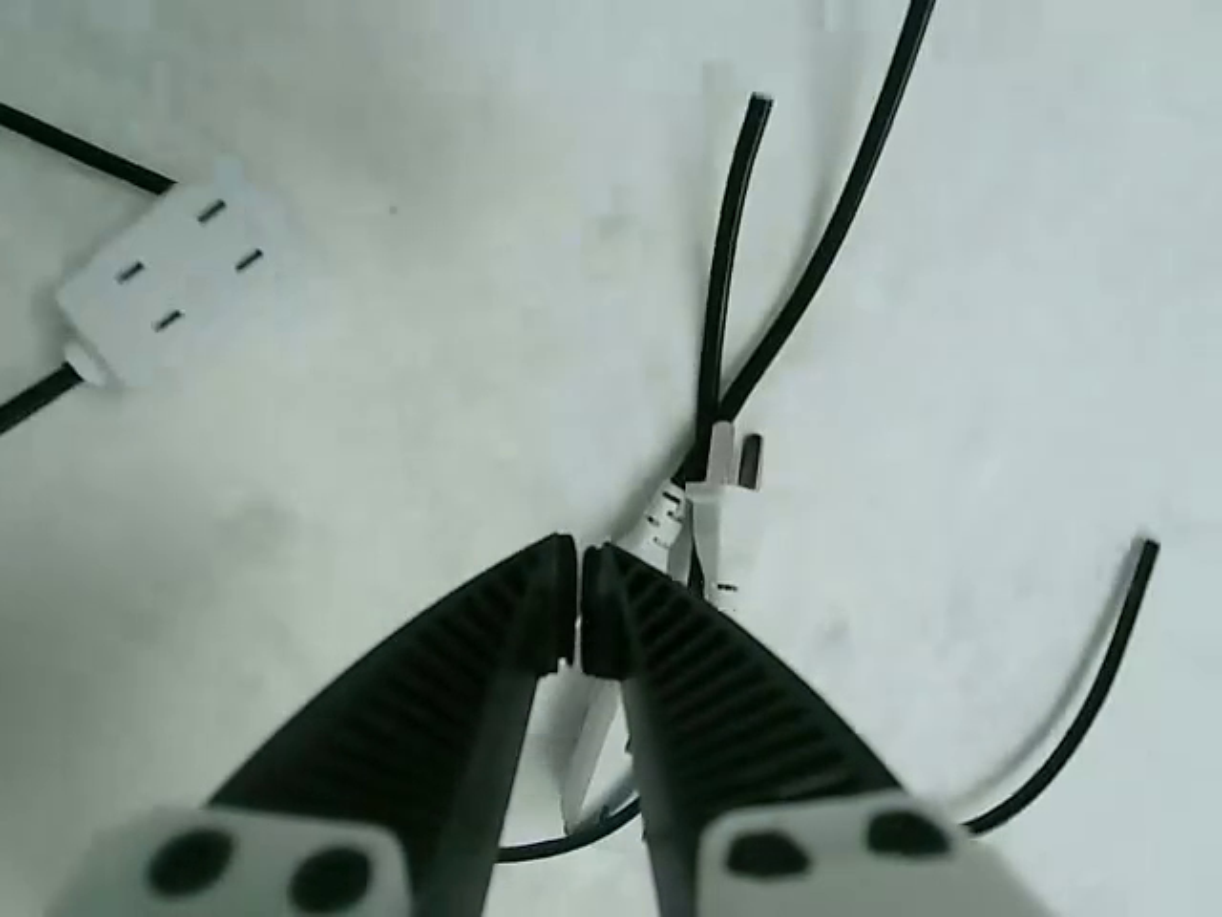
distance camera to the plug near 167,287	212 mm.
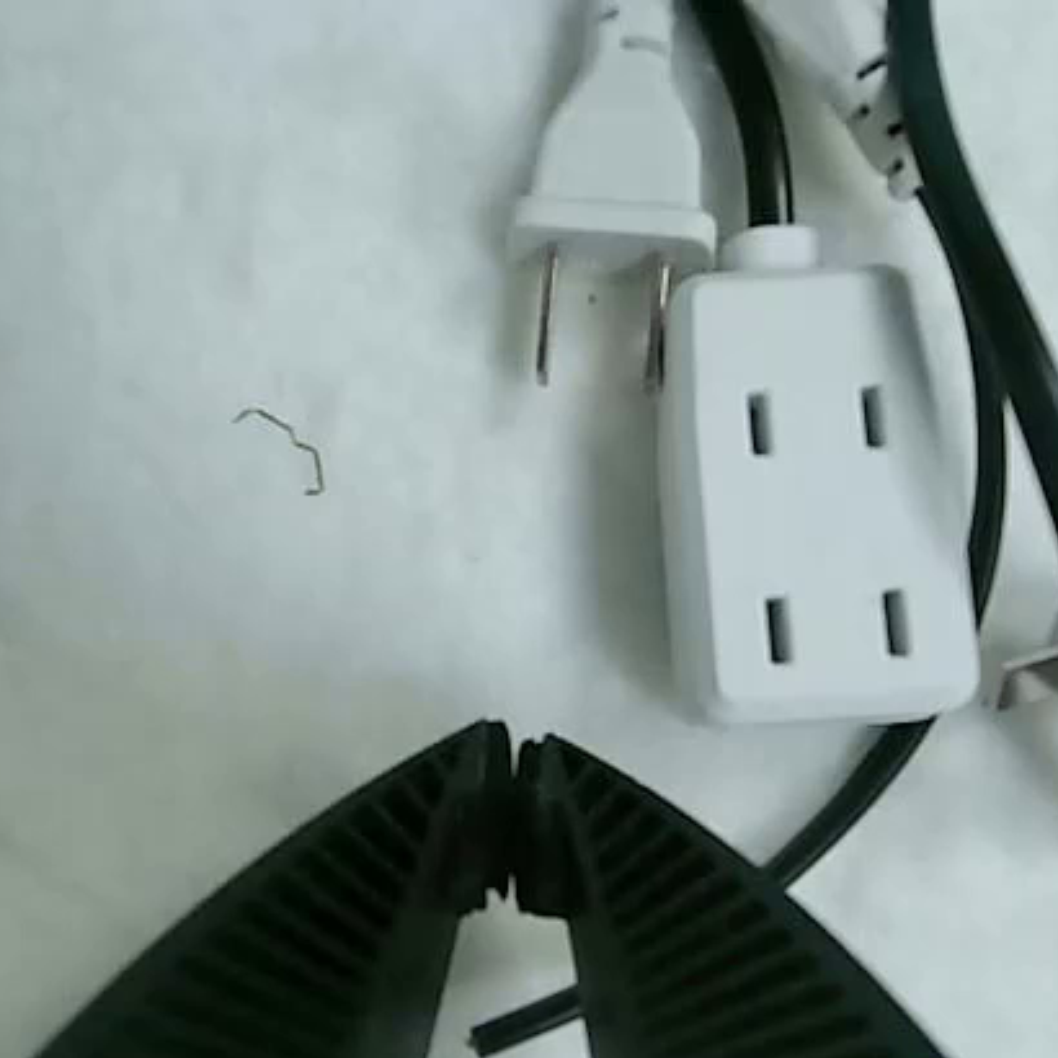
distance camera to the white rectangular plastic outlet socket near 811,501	126 mm.
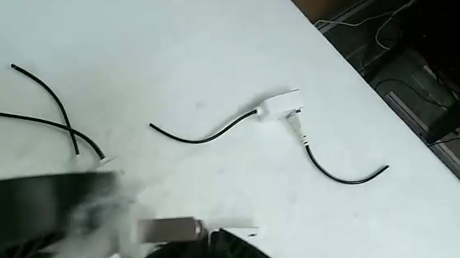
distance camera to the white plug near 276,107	428 mm.
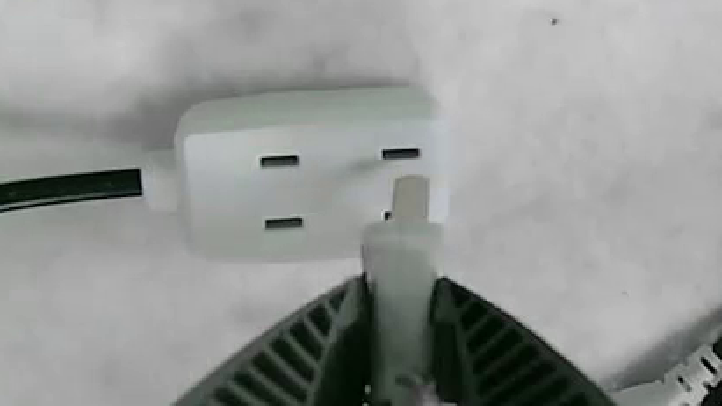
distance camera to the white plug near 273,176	149 mm.
